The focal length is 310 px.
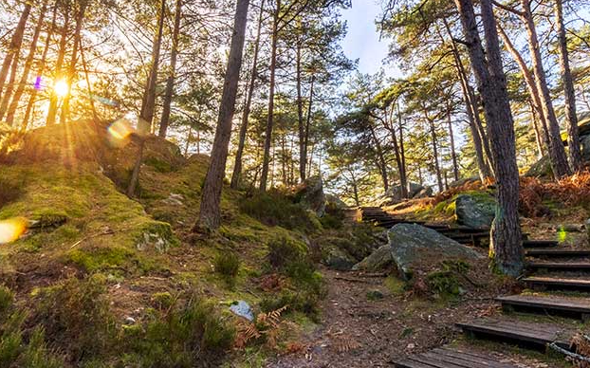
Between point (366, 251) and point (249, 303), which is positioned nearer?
point (249, 303)

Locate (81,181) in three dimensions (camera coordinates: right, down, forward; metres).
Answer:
(-4.41, -0.07, 6.58)

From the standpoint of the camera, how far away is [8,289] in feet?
10.2

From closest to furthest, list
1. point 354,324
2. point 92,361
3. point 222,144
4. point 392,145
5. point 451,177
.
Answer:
1. point 92,361
2. point 354,324
3. point 222,144
4. point 392,145
5. point 451,177

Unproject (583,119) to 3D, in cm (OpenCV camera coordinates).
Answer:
(1291, -288, 1310)

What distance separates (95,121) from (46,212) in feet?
17.7

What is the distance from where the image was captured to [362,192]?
3580cm

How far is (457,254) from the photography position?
19.9 feet

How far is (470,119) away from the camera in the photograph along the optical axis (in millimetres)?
16444

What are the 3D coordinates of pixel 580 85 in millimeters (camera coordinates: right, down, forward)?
(24305, -8362, 24751)

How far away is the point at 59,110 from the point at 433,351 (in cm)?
1412

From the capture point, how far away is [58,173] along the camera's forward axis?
658cm

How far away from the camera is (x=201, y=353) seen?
3150mm

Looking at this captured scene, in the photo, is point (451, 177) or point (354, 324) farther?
point (451, 177)

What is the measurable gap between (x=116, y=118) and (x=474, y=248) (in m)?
12.6

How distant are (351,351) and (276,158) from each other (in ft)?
68.2

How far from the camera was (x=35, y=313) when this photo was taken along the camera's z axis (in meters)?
3.05

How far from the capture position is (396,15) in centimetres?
855

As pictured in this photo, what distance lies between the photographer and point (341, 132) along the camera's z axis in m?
22.1

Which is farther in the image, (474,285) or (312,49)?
(312,49)

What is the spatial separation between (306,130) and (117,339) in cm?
1673

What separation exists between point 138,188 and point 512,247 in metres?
7.90

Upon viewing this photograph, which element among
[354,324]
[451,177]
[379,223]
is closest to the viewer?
[354,324]
